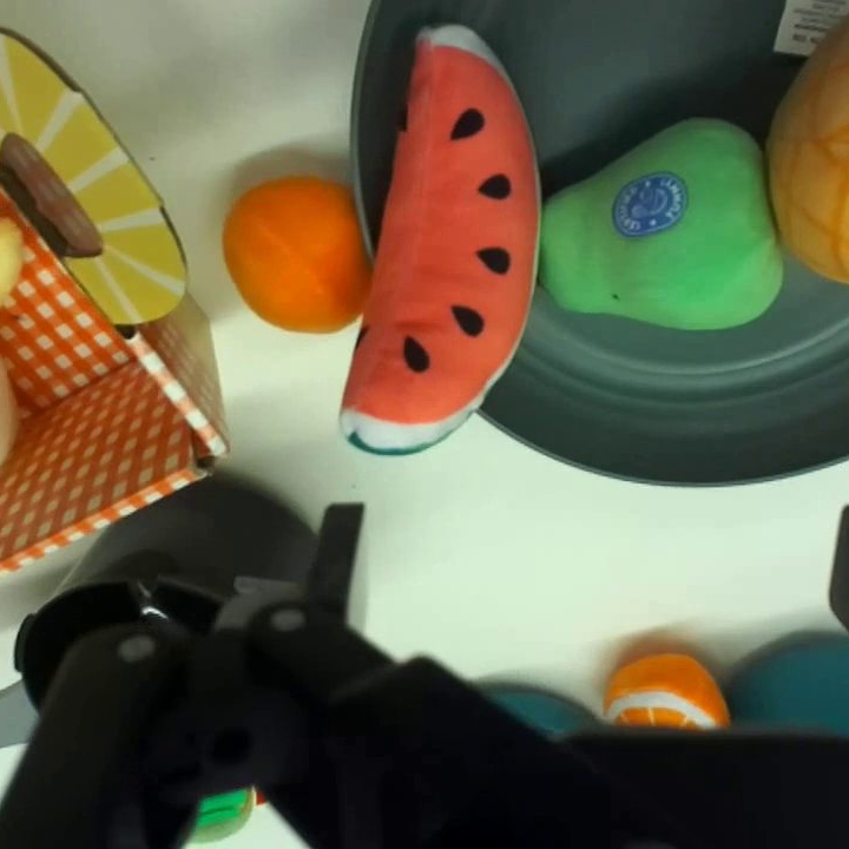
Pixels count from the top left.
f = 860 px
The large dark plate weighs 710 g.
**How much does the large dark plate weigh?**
The large dark plate weighs 710 g.

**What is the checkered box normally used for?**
Holding or carrying things

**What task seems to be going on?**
A robot seems to be sorting or picking up toy fruit.

**Is the orange @ (297, 254) more than 2 centimeters wide, edge to edge? Yes or no?**
yes

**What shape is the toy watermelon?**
A curved wedge

**Please report the distance between the lens and the orange @ (297, 254). A rough figure will do.**
Somewhere near 29 centimeters.

